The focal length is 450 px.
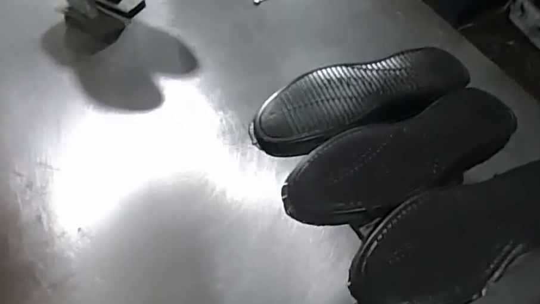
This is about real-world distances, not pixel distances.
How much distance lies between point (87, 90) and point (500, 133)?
73.6 centimetres

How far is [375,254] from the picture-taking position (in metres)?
0.416

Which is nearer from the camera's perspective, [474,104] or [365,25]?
[474,104]

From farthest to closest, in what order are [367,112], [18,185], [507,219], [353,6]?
[353,6] > [18,185] > [367,112] > [507,219]

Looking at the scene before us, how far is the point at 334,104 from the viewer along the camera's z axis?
0.536 meters

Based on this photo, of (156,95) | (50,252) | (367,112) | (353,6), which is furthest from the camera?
(353,6)

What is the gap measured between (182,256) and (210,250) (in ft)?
0.130

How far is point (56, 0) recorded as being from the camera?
969mm

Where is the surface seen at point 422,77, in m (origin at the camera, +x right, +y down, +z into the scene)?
(0.191, -0.093, 0.562)

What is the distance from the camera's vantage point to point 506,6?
6.766ft

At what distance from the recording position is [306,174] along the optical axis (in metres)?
0.491

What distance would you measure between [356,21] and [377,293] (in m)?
0.705

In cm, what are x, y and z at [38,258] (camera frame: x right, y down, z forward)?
(-30.8, 14.2, 59.6)

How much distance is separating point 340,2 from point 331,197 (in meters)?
0.640

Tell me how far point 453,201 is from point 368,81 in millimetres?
187

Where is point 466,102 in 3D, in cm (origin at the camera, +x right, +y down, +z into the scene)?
(23.6, -6.0, 53.7)

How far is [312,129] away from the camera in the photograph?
1.699 feet

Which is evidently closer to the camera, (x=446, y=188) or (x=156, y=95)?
(x=446, y=188)

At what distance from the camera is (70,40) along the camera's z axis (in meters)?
0.876

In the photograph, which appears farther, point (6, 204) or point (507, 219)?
point (6, 204)

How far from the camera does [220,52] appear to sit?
103.6cm

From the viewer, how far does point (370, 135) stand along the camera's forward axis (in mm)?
503

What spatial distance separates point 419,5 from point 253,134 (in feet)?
1.899
